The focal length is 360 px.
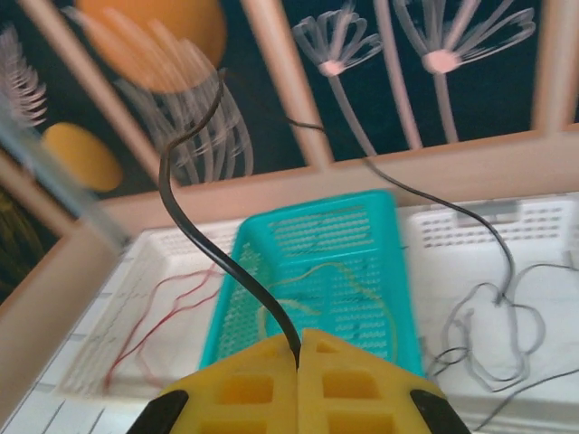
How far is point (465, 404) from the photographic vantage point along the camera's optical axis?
40.1cm

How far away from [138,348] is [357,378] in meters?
0.662

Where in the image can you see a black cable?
(181, 212)

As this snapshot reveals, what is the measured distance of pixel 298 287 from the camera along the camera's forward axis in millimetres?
604

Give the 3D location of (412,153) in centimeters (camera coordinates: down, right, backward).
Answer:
(-11.2, 20.4, -58.9)

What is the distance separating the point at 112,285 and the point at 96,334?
217 millimetres

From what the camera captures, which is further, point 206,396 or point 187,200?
point 187,200

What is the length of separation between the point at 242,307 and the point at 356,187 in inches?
12.09

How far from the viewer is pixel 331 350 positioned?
0.079 m

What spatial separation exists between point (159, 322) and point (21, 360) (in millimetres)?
322

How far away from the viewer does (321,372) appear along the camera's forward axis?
0.070 metres

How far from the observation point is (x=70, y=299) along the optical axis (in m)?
0.825

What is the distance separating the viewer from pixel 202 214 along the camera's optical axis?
82.8 cm

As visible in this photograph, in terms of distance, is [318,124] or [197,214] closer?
[318,124]

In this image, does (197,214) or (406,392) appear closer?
(406,392)

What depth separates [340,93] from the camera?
54.4cm

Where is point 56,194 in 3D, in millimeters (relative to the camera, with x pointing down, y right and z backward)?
(-61, -544, -827)

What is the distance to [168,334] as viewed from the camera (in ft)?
2.089
